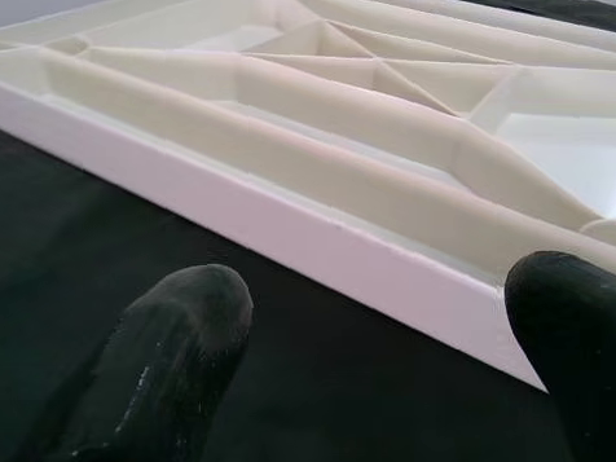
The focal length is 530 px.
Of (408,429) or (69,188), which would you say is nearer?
(408,429)

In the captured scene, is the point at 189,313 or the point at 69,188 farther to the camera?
the point at 69,188

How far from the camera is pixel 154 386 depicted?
2.44 inches

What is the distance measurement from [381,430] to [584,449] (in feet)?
0.36

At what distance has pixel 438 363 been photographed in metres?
0.20

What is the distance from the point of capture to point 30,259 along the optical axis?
24.8 cm

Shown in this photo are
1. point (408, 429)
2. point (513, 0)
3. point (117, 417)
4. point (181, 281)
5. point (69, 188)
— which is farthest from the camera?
point (513, 0)

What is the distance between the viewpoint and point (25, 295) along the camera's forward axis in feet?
0.76

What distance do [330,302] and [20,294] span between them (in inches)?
5.29

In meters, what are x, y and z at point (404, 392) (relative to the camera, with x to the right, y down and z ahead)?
(0.035, 0.058, 0.186)

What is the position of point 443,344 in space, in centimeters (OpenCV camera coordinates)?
(5.3, 4.5, 20.1)

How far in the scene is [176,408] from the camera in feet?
0.21

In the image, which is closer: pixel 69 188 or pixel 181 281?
pixel 181 281

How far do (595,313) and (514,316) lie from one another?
2.5 centimetres

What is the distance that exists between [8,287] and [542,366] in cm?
22.5

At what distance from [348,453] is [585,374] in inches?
4.42

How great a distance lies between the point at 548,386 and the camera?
0.09m

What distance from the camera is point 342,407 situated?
182 millimetres

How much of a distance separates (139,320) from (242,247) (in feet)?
0.57

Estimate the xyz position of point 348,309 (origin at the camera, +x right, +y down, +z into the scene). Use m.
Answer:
(0.017, 0.033, 0.216)

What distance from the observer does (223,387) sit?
0.09m

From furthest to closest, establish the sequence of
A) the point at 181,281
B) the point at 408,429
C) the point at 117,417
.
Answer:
the point at 408,429
the point at 181,281
the point at 117,417

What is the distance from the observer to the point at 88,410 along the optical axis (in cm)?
5.8
